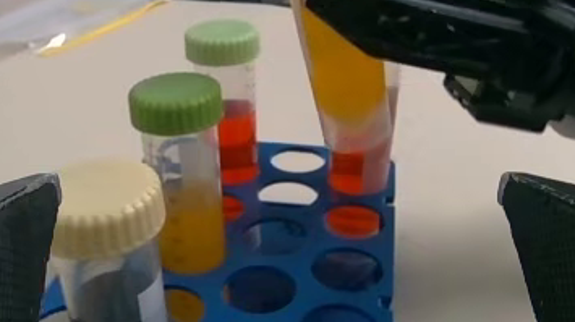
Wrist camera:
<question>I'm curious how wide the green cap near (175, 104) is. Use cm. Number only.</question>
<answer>3.2</answer>
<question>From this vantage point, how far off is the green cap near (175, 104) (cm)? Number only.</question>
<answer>21.5</answer>
